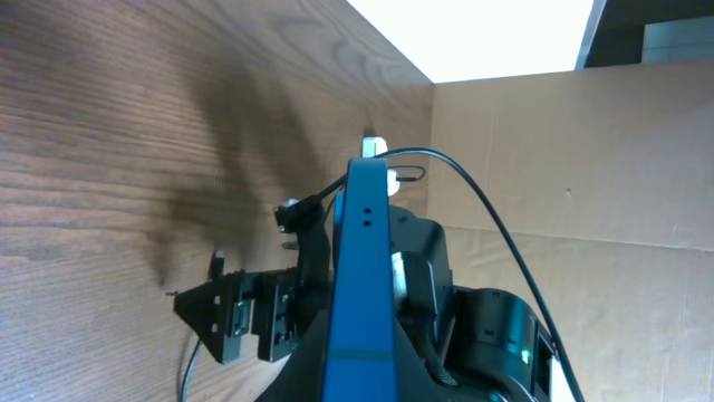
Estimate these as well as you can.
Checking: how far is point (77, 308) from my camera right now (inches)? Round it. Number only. 11
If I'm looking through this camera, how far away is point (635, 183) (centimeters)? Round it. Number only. 82
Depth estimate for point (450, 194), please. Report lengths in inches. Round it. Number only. 41
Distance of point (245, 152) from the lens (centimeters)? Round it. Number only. 42
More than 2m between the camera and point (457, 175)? no
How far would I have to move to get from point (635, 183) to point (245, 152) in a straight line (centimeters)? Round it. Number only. 87
